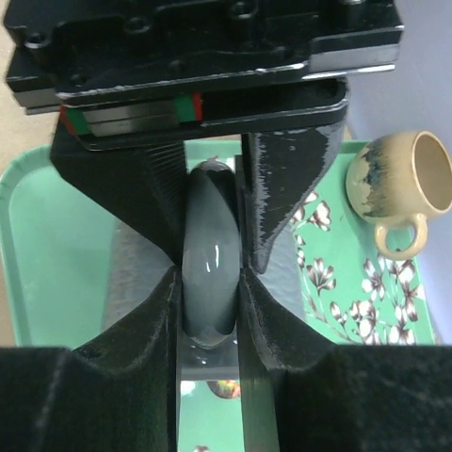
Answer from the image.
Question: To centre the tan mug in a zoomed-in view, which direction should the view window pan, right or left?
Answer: Right

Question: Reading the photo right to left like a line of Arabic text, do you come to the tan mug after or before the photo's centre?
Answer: Before

